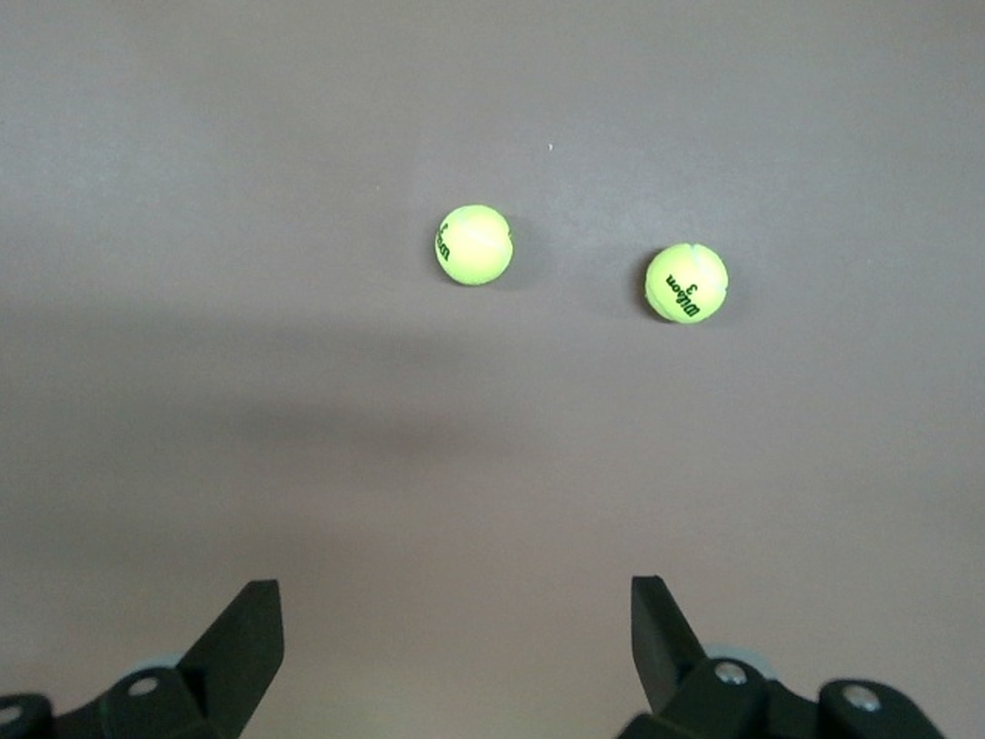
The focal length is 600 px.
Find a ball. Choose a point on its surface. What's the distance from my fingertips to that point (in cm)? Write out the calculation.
Where the fingertips would meet: at (457, 588), depth ≈ 16.4 cm
Ball: at (473, 247), depth ≈ 48.4 cm
Forward = object depth - fingertip depth = 48.4 - 16.4 = 32.0 cm
Right of the fingertips ≈ -0.8 cm
Down from the fingertips ≈ -16.1 cm
Straight-line distance = sqrt(forward^2 + right^2 + down^2) = sqrt(32.0^2 + (-0.8)^2 + (-16.1)^2) = 35.8 cm
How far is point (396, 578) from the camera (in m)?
0.60
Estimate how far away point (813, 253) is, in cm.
53.8
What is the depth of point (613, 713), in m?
0.62
